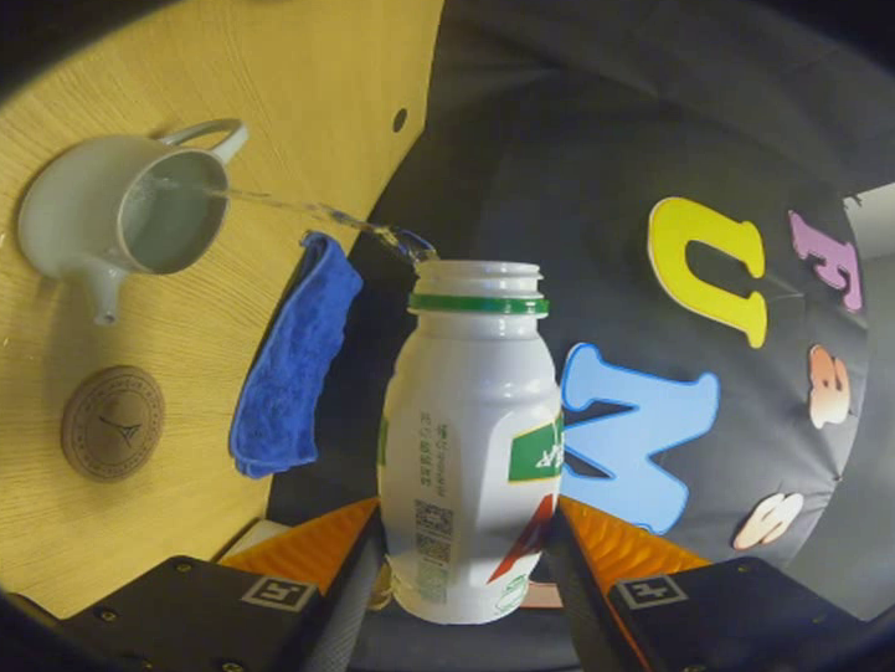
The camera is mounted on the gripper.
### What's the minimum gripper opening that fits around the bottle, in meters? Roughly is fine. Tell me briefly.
To grasp the bottle, the gripper must open about 0.05 m.

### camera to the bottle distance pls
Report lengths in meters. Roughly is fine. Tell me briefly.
In camera coordinates, the bottle has a depth of 0.10 m.

